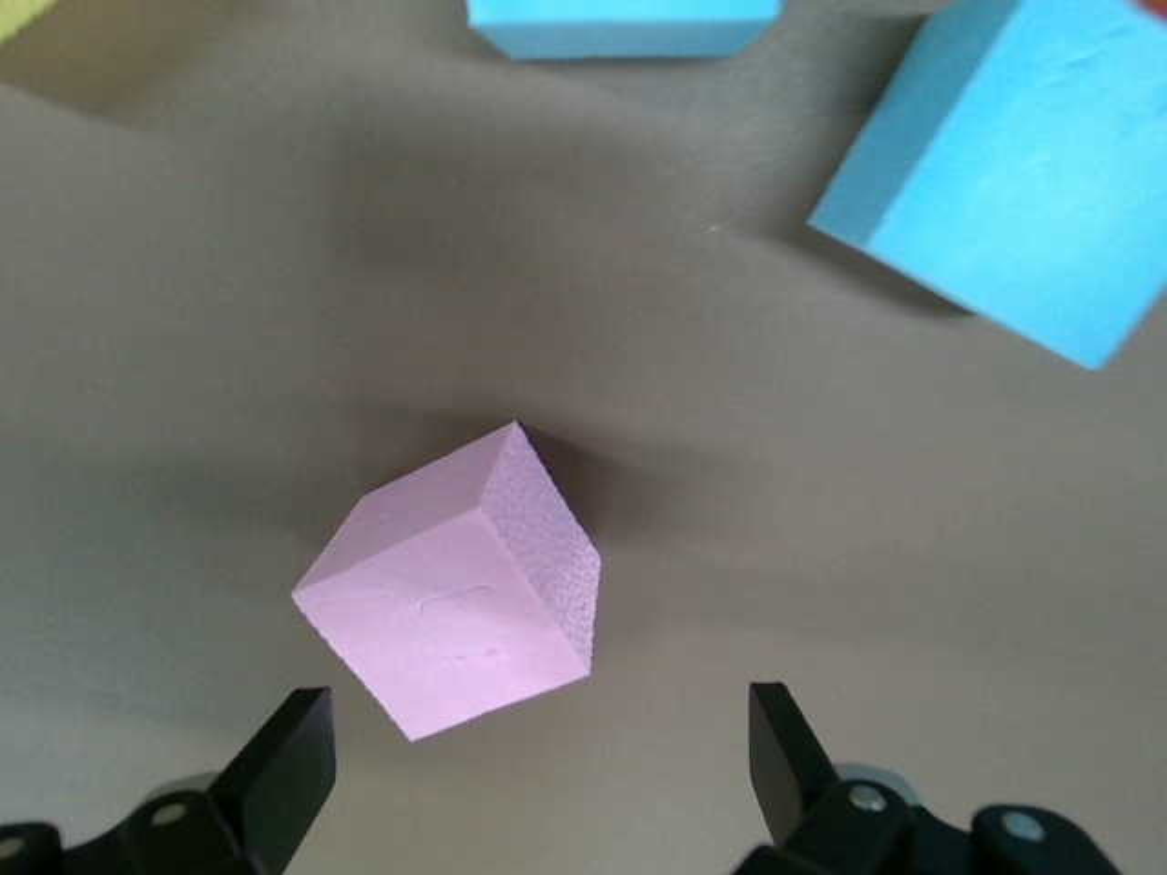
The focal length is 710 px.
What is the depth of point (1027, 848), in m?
0.09
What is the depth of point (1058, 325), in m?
0.15
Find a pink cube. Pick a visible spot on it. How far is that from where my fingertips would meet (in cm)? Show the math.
Where the fingertips would meet: pixel (541, 697), depth ≈ 16.4 cm
Pink cube: pixel (451, 591), depth ≈ 18.5 cm
Forward = object depth - fingertip depth = 18.5 - 16.4 = 2.1 cm
Right of the fingertips ≈ -2.5 cm
Down from the fingertips ≈ -2.0 cm
Total distance = √(forward² + right² + down²) = √(2.1² + (-2.5)² + (-2.0)²) = 3.8 cm
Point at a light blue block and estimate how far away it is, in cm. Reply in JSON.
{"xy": [1003, 177], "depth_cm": 14.1}
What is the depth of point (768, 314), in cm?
21.0
